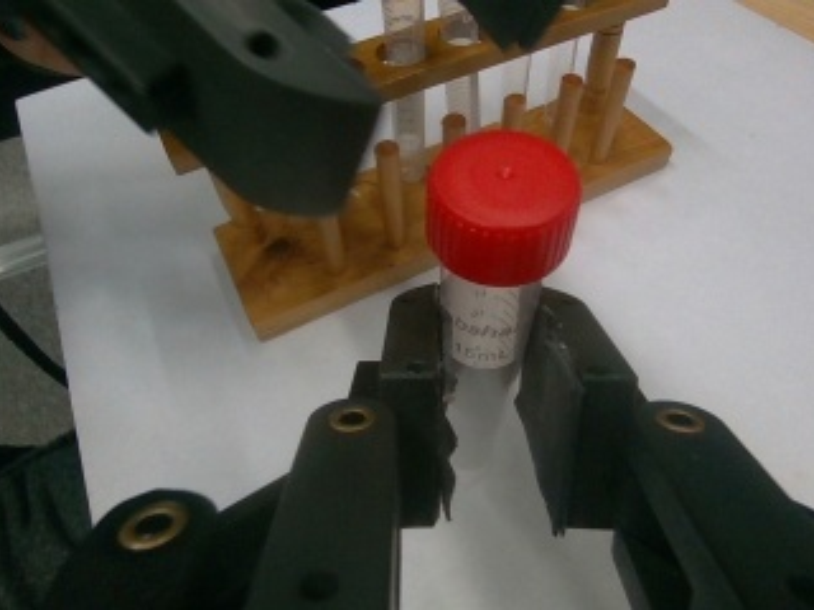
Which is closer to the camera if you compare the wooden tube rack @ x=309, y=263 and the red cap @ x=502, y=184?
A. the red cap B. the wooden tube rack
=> A
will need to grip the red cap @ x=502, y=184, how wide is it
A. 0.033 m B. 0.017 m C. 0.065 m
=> B
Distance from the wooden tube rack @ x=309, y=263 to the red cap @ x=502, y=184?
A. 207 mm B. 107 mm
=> A
